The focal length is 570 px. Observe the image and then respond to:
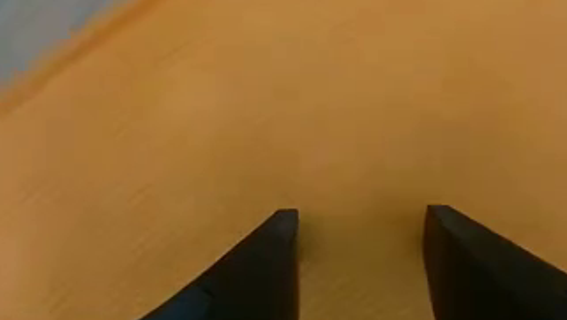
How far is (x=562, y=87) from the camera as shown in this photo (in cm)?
11.3

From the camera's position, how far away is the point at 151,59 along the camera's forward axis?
0.12 metres

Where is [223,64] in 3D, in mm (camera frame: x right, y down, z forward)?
(-12, -20, 118)

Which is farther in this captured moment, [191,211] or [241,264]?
[191,211]

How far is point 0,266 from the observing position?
121 millimetres

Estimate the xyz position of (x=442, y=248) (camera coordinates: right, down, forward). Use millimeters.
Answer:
(26, 14, 93)

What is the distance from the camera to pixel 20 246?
121 mm

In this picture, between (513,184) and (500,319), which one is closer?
(500,319)

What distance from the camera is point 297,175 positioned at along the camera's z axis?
117mm

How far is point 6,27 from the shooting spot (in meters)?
0.12

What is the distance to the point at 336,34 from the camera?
4.59 inches

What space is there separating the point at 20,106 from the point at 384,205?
7.9 centimetres

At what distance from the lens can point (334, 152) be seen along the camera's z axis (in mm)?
116

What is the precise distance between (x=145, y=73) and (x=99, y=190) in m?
0.03

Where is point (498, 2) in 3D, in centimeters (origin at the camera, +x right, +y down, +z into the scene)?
(4.4, -3.2, 11.4)

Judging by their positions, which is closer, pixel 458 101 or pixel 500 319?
pixel 500 319

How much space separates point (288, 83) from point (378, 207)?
3.1 cm

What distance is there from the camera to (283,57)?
4.62 inches

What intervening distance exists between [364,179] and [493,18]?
0.04 m

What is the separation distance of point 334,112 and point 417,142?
0.70 inches
